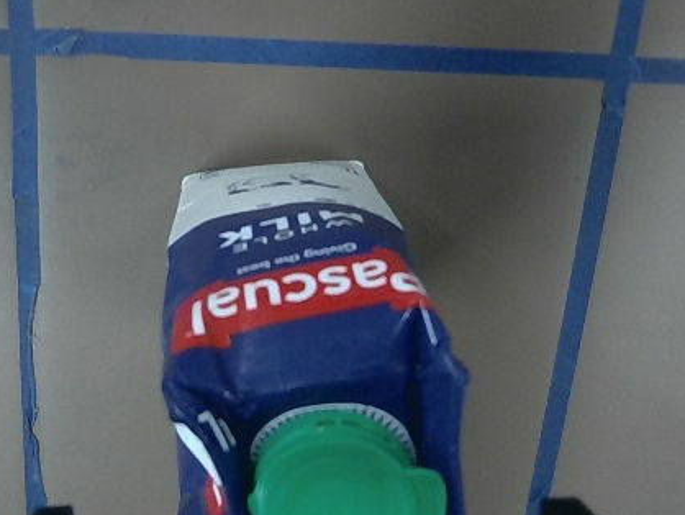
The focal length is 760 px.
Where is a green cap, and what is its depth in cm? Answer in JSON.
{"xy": [343, 505], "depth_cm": 13.8}
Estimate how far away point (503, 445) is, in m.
0.355
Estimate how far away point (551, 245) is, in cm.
32.6
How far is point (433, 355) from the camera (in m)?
0.144
